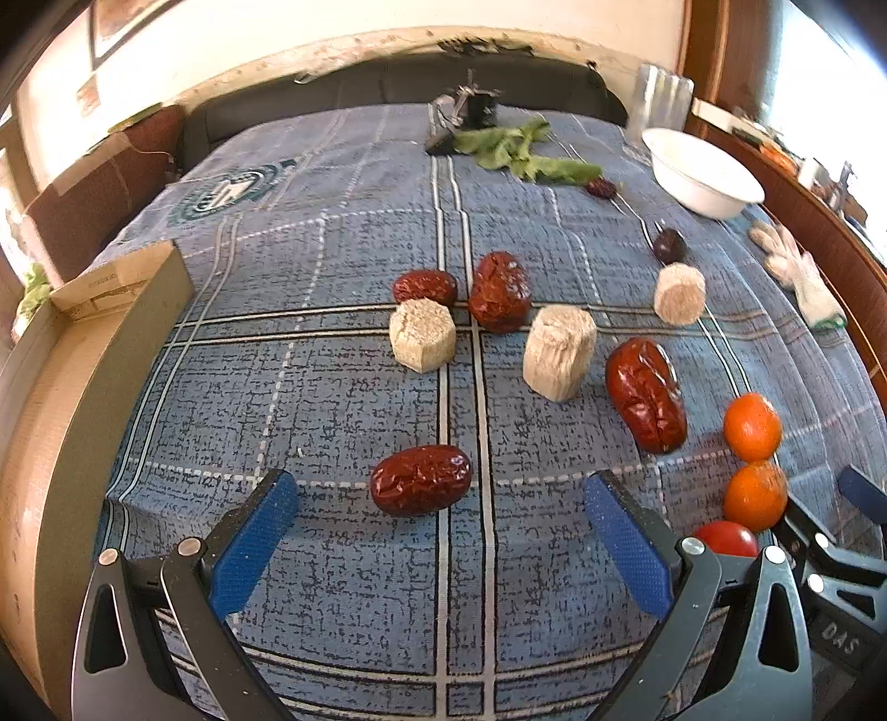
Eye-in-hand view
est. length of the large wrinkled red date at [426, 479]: 3.2 cm
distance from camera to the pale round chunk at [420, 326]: 13.7 cm
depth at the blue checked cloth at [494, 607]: 8.9 cm
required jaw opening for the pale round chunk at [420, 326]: 2.7 cm
